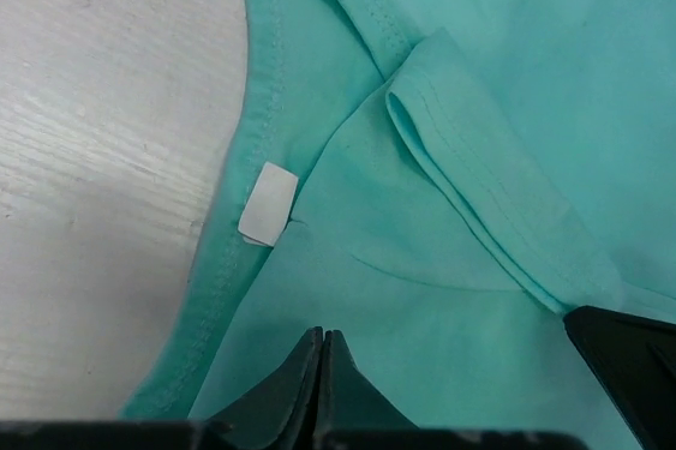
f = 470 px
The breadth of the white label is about 1.4 cm.
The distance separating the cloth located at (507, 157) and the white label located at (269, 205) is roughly 10.2 cm.
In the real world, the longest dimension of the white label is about 2.8 cm.
